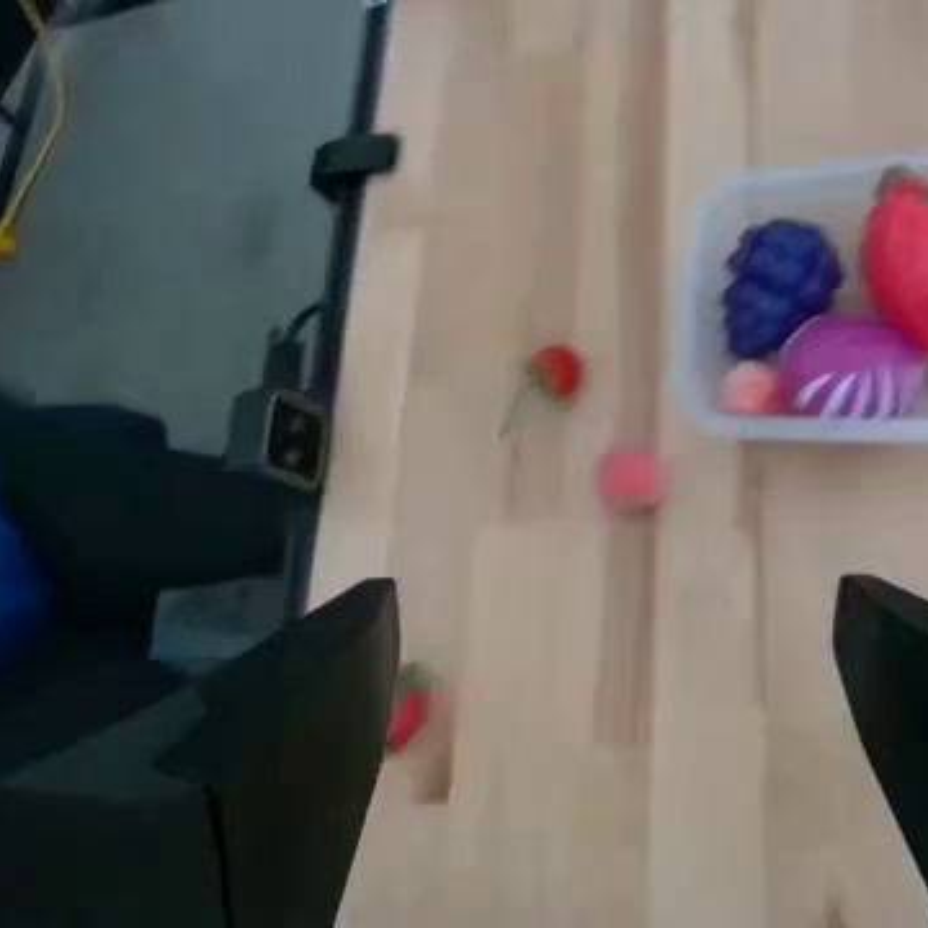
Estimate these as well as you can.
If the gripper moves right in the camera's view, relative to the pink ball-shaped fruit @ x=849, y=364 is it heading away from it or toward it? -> toward it
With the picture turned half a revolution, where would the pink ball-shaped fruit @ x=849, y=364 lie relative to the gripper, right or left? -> left
